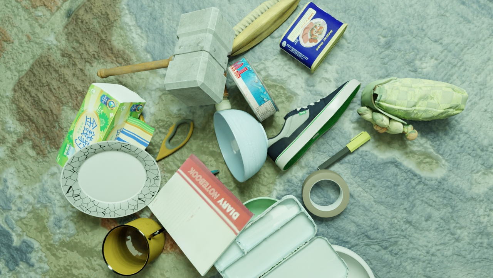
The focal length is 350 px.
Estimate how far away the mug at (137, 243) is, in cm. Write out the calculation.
Edges: (102, 245), (164, 245)
Real size ≈ 13.1 cm
Size in pixels = 164 - 102 = 62 px
Distance = focal length * real size / size in pixels = 350 * 13.1 / 62 = 74.0 cm
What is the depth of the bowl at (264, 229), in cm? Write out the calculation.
Edges: (235, 241), (293, 196)
Real size ≈ 15.0 cm
Size in pixels = sqrt((293 - 235)^2 + (241 - 196)^2) = 73 px
Distance = focal length * real size / size in pixels = 350 * 15.0 / 73 = 71.9 cm
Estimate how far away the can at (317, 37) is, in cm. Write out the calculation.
Edges: (329, 14), (295, 58)
Real size ≈ 11.6 cm
Size in pixels = sqrt((329 - 295)^2 + (58 - 14)^2) = 56 px
Distance = focal length * real size / size in pixels = 350 * 11.6 / 56 = 72.5 cm
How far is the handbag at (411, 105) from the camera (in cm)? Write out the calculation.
Edges: (361, 96), (462, 110)
Real size ≈ 19.8 cm
Size in pixels = sqrt((462 - 361)^2 + (110 - 96)^2) = 102 px
Distance = focal length * real size / size in pixels = 350 * 19.8 / 102 = 67.9 cm
